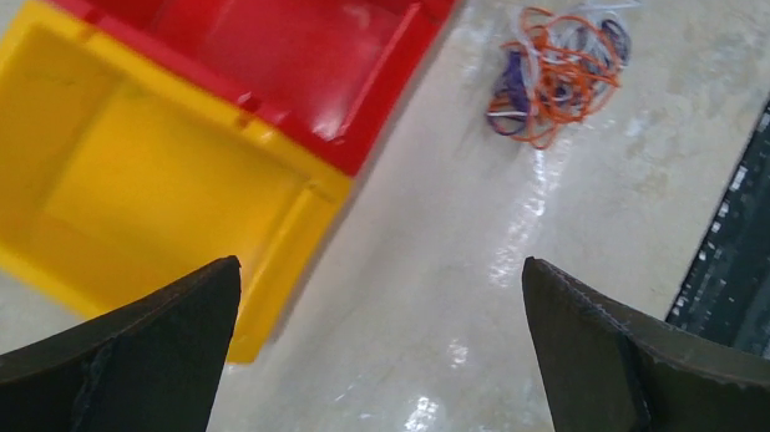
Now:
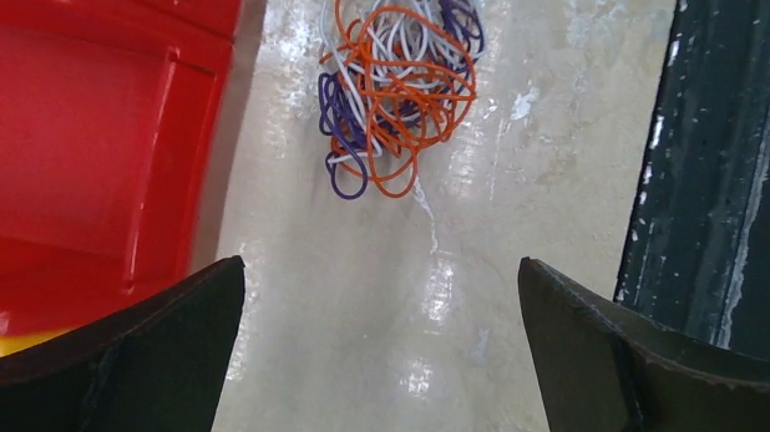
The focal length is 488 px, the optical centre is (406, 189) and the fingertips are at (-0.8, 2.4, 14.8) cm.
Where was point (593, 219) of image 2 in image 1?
[670, 232]
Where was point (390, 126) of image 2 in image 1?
[545, 99]
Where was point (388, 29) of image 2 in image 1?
[560, 33]
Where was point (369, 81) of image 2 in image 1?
[542, 60]
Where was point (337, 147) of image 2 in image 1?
[497, 105]
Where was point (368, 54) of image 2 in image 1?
[544, 43]
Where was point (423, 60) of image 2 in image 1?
[587, 54]
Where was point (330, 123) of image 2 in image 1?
[504, 83]
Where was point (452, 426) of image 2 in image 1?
[515, 367]
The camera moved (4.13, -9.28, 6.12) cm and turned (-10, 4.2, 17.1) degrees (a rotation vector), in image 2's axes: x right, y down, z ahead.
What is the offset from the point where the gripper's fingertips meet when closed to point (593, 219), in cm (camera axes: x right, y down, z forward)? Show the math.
In image 1: (670, 232)
Lens distortion: small
Without the rotation = (670, 232) rotated by (10, -4.2, -17.1) degrees = (617, 75)
Parallax in y = 75 - 219 = -144 px
Pixels from centre = 75 - 189 = -114 px
Depth = (focal length × move down - pixels from centre × move ahead) / parallax = (488 × (-9.28) - (-114) × 6.12) / (-144) = (-4528.64 - (-697.68)) / (-144) = -3830.96 / (-144) = 26.6 cm
Right of the camera = (x - centre x) × depth / focal length = (593 - 406) × 26.6 / 488 = 10.2 cm
Down from the camera = (y - centre y) × depth / focal length = (219 - 189) × 26.6 / 488 = 1.6 cm
From the fingertips = (right, down, depth) - fingertips = (10.2, 1.6, 26.6) - (-0.8, 2.4, 14.8) = (11.0, -0.8, 11.8) cm
Between the fingers? no
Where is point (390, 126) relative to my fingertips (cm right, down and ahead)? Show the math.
In image 1: (545, 99)
Lens distortion: small
Without the rotation = (545, 99) rotated by (10, -4.2, -17.1) degrees = (468, -23)
Parallax in y = -23 - 126 = -149 px
Pixels from centre = -23 - 189 = -212 px
Depth = (focal length × move down - pixels from centre × move ahead) / parallax = (488 × (-9.28) - (-212) × 6.12) / (-149) = (-4528.64 - (-1297.44)) / (-149) = -3231.2 / (-149) = 21.7 cm
Right of the camera = (x - centre x) × depth / focal length = (390 - 406) × 21.7 / 488 = -0.7 cm
Down from the camera = (y - centre y) × depth / focal length = (126 - 189) × 21.7 / 488 = -2.8 cm
From the fingertips = (right, down, depth) - fingertips = (-0.7, -2.8, 21.7) - (-0.8, 2.4, 14.8) = (0.1, -5.2, 6.9) cm
Between the fingers? no
